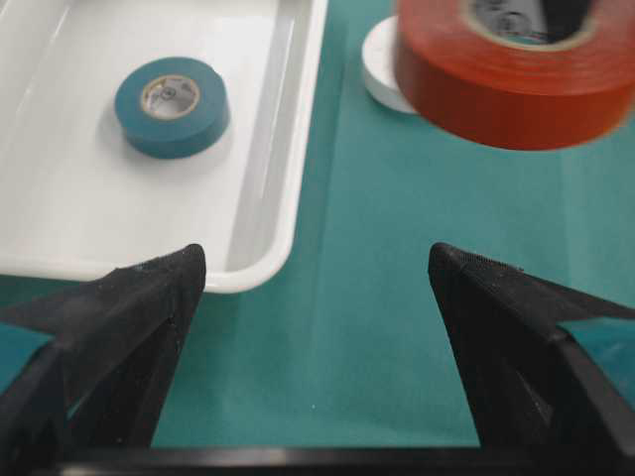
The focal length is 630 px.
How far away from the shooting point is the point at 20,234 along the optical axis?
378mm

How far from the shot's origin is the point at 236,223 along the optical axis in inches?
14.88

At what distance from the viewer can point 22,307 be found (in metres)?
0.108

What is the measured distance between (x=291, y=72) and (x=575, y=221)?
7.90 inches

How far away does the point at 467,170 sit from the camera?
0.392m

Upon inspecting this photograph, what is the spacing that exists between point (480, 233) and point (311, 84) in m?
0.135

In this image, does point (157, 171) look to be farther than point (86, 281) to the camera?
Yes

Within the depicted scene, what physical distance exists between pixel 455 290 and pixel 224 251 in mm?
241

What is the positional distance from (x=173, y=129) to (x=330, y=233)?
117mm

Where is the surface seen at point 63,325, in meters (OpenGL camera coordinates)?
(-0.039, -0.015, -0.100)

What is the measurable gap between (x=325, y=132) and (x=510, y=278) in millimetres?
293

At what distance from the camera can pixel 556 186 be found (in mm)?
383

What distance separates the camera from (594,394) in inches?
3.49

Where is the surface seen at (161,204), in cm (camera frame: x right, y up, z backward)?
(-9.0, 1.7, -38.6)

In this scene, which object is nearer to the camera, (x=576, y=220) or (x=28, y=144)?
(x=576, y=220)

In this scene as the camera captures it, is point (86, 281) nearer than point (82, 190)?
Yes

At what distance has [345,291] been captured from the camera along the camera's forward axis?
0.353 meters

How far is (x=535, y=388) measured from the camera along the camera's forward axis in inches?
4.17

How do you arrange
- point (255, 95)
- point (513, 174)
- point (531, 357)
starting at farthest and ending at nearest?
point (255, 95), point (513, 174), point (531, 357)

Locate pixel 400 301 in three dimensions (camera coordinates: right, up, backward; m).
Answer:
(0.051, -0.038, -0.348)

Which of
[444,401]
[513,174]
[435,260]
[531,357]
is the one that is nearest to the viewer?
[531,357]

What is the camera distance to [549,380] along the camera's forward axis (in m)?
0.099

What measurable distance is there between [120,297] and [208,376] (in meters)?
0.225
